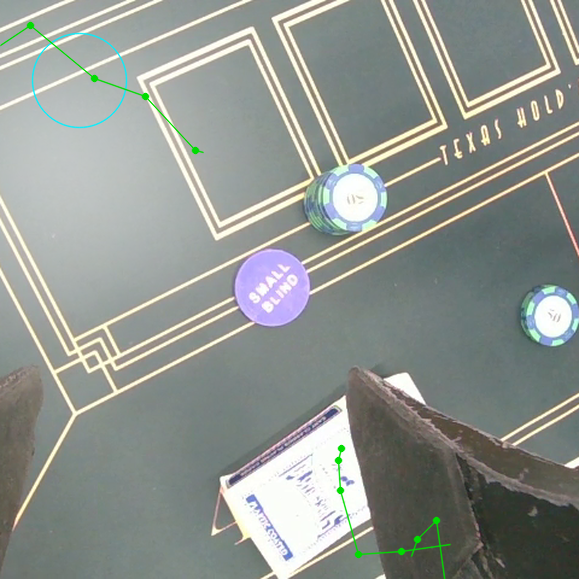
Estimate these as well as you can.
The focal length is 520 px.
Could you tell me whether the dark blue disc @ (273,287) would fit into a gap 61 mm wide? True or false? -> True.
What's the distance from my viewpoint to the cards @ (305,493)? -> 310 mm or so.
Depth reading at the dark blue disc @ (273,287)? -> The depth is 319 mm.
